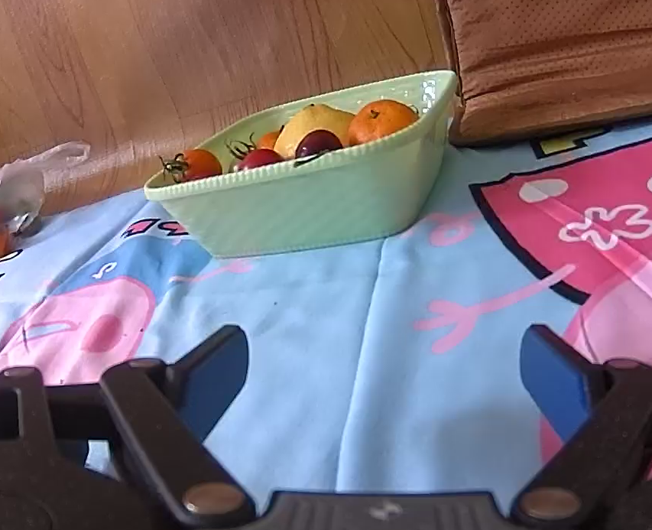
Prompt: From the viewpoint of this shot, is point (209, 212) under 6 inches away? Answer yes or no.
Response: No.

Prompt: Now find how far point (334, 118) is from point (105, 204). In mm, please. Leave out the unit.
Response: 318

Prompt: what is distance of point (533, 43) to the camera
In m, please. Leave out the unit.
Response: 0.434

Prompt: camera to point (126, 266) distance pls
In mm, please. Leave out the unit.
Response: 357

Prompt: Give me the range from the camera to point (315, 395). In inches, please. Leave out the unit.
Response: 7.8

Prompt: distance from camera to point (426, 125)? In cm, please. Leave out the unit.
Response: 26.2

